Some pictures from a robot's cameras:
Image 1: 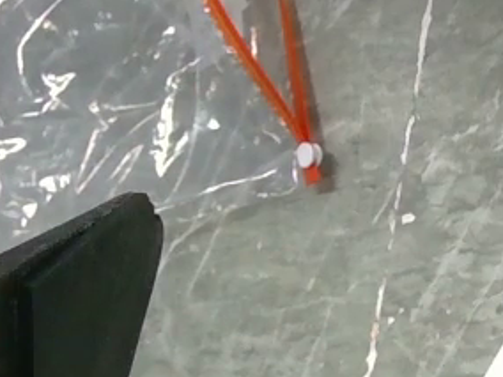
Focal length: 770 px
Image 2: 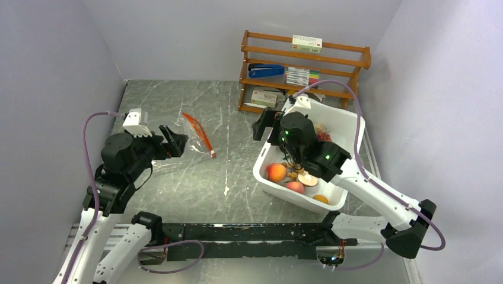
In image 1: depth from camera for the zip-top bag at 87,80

25 inches

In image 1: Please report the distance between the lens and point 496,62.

17 inches

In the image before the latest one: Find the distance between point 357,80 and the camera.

19 inches

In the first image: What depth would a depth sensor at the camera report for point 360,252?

18 inches

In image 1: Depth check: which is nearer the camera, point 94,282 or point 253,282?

Point 94,282

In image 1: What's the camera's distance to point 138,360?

22 inches

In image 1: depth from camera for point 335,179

19 inches

